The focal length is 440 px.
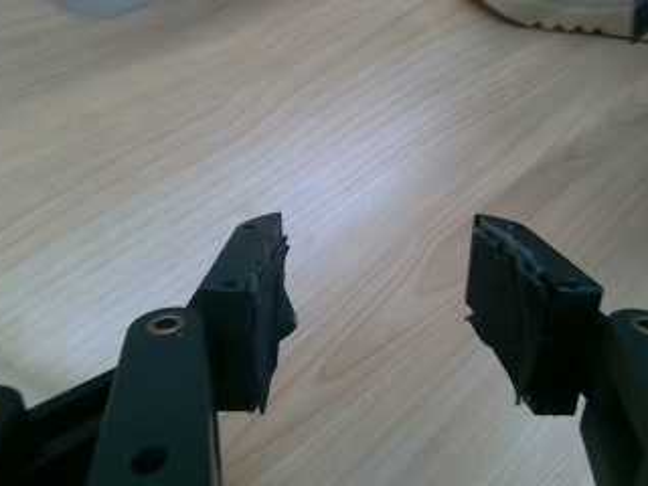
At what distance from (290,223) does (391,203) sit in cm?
5.1

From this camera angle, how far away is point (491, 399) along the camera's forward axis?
18.7 centimetres

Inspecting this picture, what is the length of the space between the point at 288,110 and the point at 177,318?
0.167 m

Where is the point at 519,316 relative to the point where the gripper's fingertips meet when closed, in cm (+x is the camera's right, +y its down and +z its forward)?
(2.5, 1.2, -2.9)

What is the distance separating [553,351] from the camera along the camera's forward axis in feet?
0.244

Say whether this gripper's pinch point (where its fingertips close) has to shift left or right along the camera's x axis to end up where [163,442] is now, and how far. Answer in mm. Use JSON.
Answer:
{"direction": "left", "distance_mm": 31}

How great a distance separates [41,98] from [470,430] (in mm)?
234

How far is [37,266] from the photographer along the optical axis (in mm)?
170

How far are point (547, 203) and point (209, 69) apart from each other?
188mm

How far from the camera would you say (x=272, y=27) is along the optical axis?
9.33 inches

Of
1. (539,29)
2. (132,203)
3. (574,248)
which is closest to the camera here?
(132,203)

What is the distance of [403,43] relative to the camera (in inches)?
9.95

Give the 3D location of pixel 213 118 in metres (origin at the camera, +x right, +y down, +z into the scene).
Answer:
(-0.052, -0.059, 0.209)

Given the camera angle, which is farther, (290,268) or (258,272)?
(290,268)

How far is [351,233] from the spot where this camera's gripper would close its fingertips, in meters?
0.091

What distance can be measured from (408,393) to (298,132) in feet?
0.428

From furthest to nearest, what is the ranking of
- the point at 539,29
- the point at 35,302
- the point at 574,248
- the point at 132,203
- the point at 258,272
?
the point at 539,29, the point at 574,248, the point at 132,203, the point at 35,302, the point at 258,272

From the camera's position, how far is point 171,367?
62 millimetres

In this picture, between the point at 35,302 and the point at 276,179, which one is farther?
the point at 276,179

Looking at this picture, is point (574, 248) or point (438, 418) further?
point (574, 248)

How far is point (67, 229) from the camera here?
0.581 ft

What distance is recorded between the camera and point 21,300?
0.541 feet

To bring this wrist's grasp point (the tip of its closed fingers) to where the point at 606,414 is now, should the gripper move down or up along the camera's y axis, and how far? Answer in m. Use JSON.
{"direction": "down", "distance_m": 0.025}

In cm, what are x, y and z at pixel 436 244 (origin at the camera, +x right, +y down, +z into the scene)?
(5.4, 0.0, 20.9)

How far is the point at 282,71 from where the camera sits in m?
0.228

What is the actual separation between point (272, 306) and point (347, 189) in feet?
0.417

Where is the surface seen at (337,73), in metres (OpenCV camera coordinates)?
(0.007, -0.090, 0.234)
